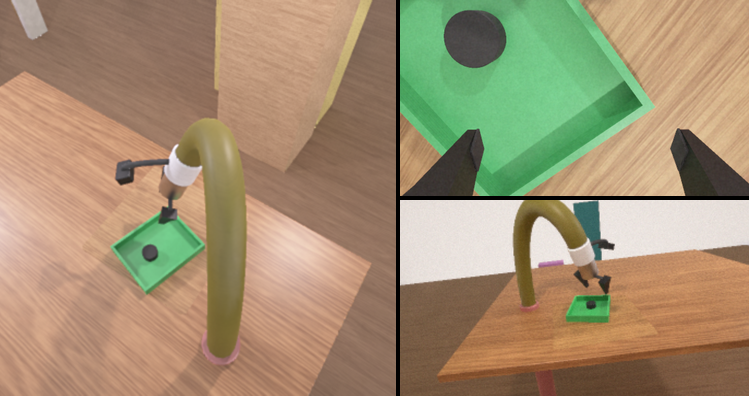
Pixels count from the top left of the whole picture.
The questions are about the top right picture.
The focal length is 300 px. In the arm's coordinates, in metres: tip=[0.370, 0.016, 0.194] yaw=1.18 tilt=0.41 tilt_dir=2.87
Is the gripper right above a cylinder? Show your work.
Cylinder: at (474, 38)
Spot straight below the gripper: (578, 85)
Error right in the image ≈ -0.078 m
Error up in the image ≈ 0.042 m
Image right, in the arm's axes = (cos(yaw), sin(yaw)) = (cos(1.18), sin(1.18)) = (0.381, 0.925)
Image up, in the arm's axes = (-sin(yaw), cos(yaw)) = (-0.925, 0.381)
Move = error right × image right + error up × image up = -0.078 × (0.381, 0.925) + 0.042 × (-0.925, 0.381) = (-0.069, -0.056) m
Target = tip + move = (0.370, 0.016) + (-0.069, -0.056) = (0.301, -0.040) m
Length of the move = √((-0.069)² + (-0.056)²) = 0.089 m
Lined up (within 0.02 m)? 0.089 ≥ 0.02, so no
